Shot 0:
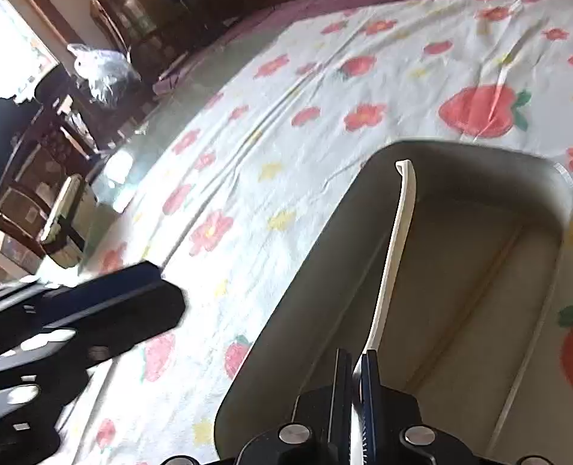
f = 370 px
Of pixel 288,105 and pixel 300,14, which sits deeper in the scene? pixel 300,14
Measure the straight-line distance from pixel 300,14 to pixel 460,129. 108.8 centimeters
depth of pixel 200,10 152.5 centimeters
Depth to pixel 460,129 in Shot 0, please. 27.1 centimeters
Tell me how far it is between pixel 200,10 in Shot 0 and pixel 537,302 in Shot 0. 184.8 centimeters
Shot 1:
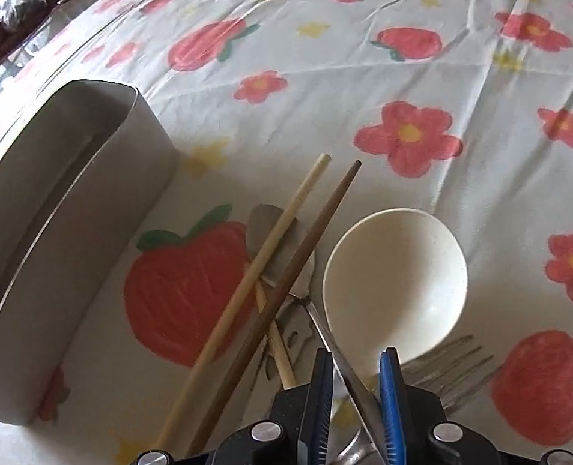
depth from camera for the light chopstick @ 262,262 16.9 centimeters
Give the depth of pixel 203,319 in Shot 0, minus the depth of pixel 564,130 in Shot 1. 12.3 centimeters
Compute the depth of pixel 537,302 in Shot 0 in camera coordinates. 16.4 centimeters
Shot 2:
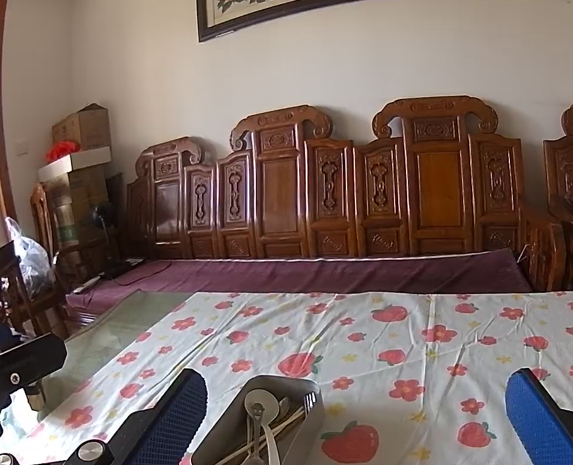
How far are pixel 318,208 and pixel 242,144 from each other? 50.9 centimeters
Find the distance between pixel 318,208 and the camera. 161.4 centimeters
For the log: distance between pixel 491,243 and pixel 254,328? 101.7 centimeters
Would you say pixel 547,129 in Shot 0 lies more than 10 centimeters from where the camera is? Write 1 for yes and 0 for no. 1
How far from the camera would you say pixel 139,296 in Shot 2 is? 116.1 centimeters
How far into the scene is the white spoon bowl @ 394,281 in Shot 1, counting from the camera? 13.8 centimeters
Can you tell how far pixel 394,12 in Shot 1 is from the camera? 26.0 centimeters
